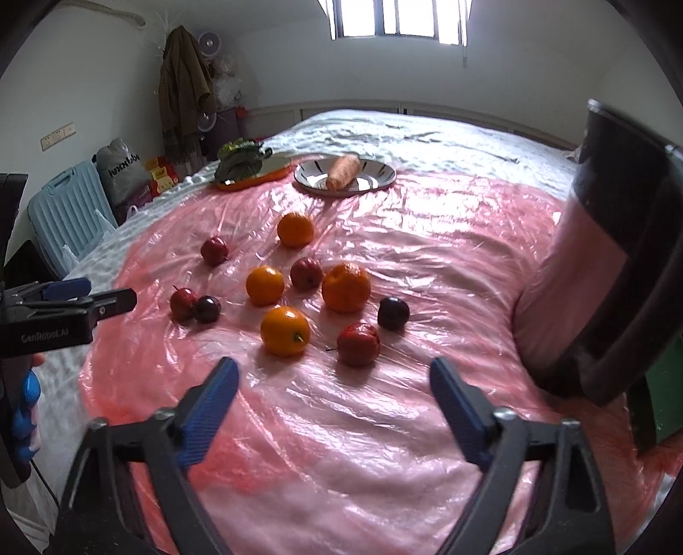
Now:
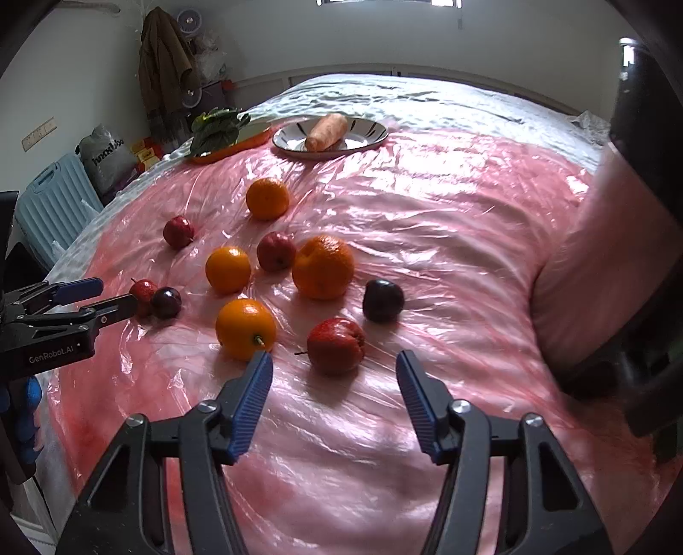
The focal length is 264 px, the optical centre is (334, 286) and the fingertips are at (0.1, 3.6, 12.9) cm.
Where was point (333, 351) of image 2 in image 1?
[358, 346]
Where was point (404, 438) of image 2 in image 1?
[411, 408]
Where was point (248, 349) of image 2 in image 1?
[289, 345]
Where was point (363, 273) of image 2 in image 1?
[377, 293]
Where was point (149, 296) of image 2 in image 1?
[191, 302]
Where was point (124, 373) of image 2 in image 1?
[170, 363]
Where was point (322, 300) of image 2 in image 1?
[344, 312]
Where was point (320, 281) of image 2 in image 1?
[346, 296]
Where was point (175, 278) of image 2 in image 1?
[213, 289]
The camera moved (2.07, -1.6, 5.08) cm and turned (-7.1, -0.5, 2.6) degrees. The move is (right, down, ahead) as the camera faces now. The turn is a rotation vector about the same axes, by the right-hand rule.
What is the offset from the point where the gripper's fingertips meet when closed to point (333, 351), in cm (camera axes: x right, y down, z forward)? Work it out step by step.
Same point in image 1: (358, 346)
Lens distortion: small
Without the rotation = (358, 346) rotated by (7.1, 0.5, -2.6) degrees = (362, 311)
Shift in y = 311 - 351 = -40 px
Pixels from centre = 311 - 286 = 25 px
Depth = (focal length * move down - pixels from centre * move ahead) / shift = (264 * (-1.6) - 25 * 5.08) / (-40) = (-422.4 - 127) / (-40) = -549.4 / (-40) = 13.7 cm
Right of the camera = (x - centre x) * depth / focal length = (333 - 334) * 13.7 / 264 = -0.1 cm
Down from the camera = (y - centre y) * depth / focal length = (351 - 286) * 13.7 / 264 = 3.4 cm
Offset = (right, down, depth) - fingertips = (-0.1, 3.4, 13.7) - (0.1, 3.6, 12.9) = (-0.2, -0.2, 0.8) cm
Would the fingertips close on that exact spot? maybe
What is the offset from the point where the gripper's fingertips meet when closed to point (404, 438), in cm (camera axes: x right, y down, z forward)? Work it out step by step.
Same point in image 1: (411, 408)
Lens distortion: too large to triangulate
Depth by eye ~ 11.2 cm
Right of the camera ~ 3.5 cm
Down from the camera ~ 7.6 cm
Offset = (right, down, depth) - fingertips = (3.5, 7.6, 11.2) - (0.1, 3.6, 12.9) = (3.4, 4.0, -1.7) cm
Would the fingertips close on that exact spot? no
